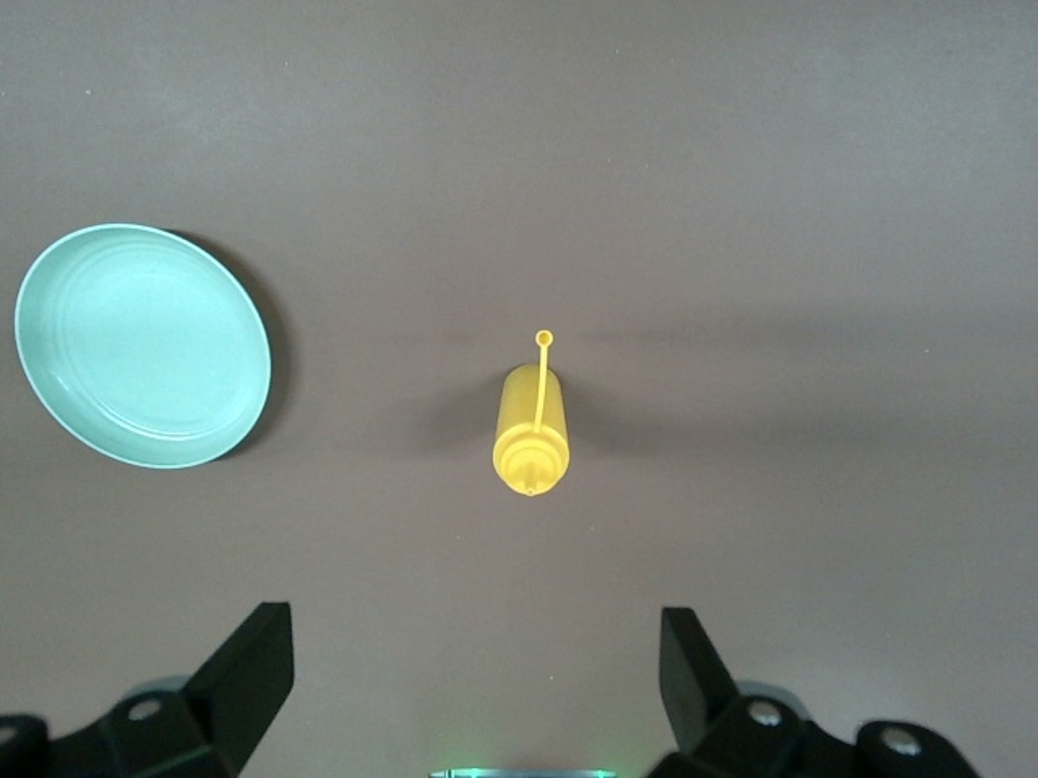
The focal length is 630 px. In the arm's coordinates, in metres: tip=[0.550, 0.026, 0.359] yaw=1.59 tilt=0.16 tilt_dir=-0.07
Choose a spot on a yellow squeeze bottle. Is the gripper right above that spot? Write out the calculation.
Yellow squeeze bottle: at (531, 446)
Going straight down, the gripper lands at: (511, 342)
Gap right in the picture: about 0.015 m
Gap up in the picture: about -0.033 m
Picture right, in the arm's axes = (cos(yaw), sin(yaw)) = (cos(1.59), sin(1.59)) = (-0.019, 1.000)
Picture up, in the arm's axes = (-sin(yaw), cos(yaw)) = (-1.000, -0.019)
Move = gap right * picture right + gap up * picture up = 0.015 * (-0.019, 1.000) + (-0.033) * (-1.000, -0.019) = (0.033, 0.016) m
Target = tip + move = (0.550, 0.026) + (0.033, 0.016) = (0.583, 0.042) m
Length of the move = sqrt(0.033^2 + 0.016^2) = 0.037 m
Lined up (within 0.02 m)? 0.037 >= 0.02, so no
